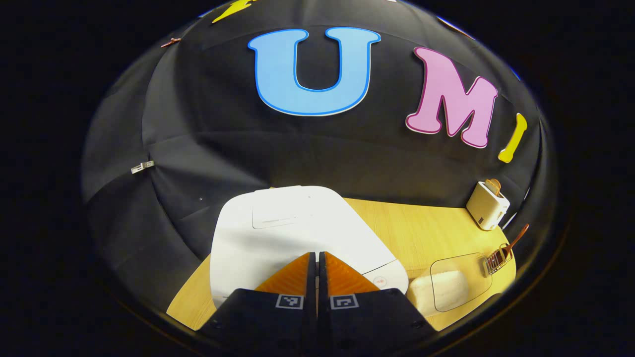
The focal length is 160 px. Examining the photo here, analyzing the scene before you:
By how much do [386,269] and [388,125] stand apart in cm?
37.9

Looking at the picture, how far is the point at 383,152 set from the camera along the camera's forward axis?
1.424 ft

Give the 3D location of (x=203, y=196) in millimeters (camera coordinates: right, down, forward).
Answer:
(-496, 64, 567)

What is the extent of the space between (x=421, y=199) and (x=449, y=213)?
0.189m

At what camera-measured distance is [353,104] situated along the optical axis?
337 mm

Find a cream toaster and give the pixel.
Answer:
(487, 205)

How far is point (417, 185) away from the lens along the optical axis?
0.513 meters

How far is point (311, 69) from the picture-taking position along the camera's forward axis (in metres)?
0.291

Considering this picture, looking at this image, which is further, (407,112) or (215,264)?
(407,112)

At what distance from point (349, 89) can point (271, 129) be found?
251mm

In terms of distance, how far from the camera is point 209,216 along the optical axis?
61.1cm

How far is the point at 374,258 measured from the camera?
0.162 metres

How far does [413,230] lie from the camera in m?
0.472

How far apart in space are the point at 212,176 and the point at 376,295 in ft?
2.257

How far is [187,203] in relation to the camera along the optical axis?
51.8cm

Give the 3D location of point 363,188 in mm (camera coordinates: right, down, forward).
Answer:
(170, 21, 561)

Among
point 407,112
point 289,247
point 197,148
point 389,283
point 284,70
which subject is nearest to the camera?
point 389,283

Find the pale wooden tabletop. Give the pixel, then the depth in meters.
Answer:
(412,228), 0.484 meters
